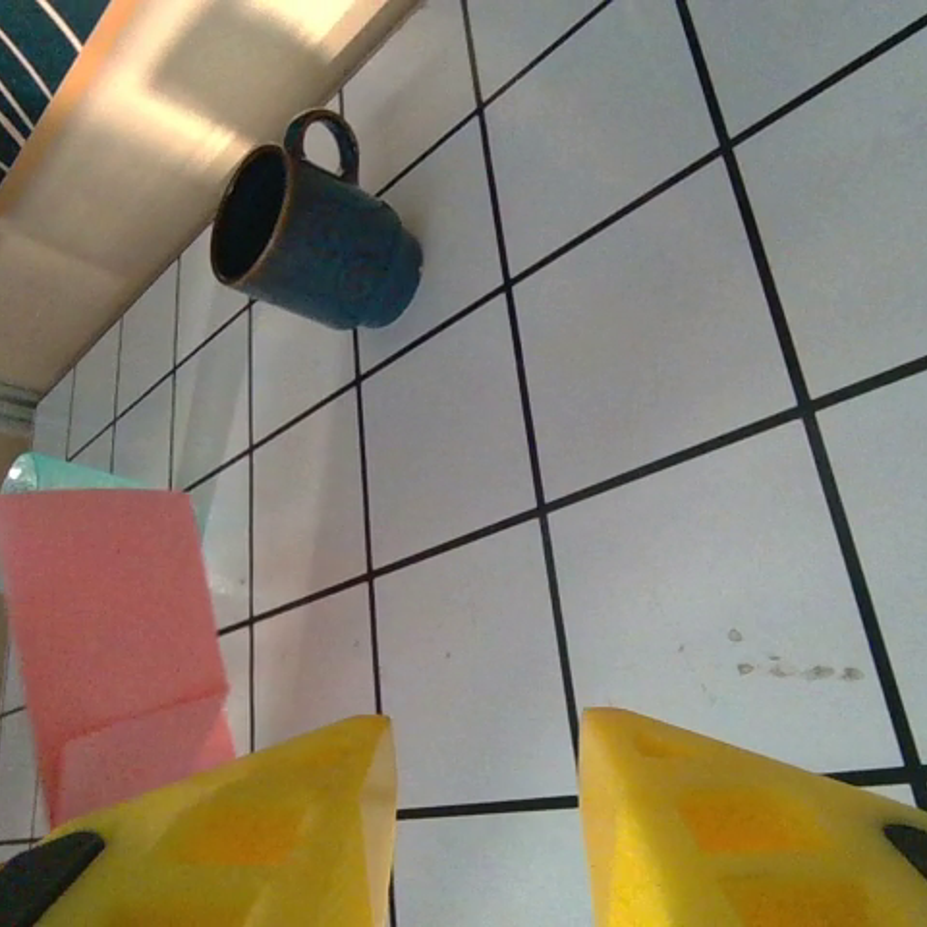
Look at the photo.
find the forward offset of the dark cup at column 302, row 240 from the fingertips along the gripper's pointing direction
A rough figure will do. Reply in plain English.
Answer:
About 25 cm, forward only.
What lateral correction lines the TCP up with the dark cup at column 302, row 240? A rough figure will do. Reply in plain English.
Answer:
7 cm to the left, approximately.
In the wrist-mounted camera's frame, is an up or a down shift needed to point at the dark cup at column 302, row 240? Reply in plain English.
Answer:
I'd say up.
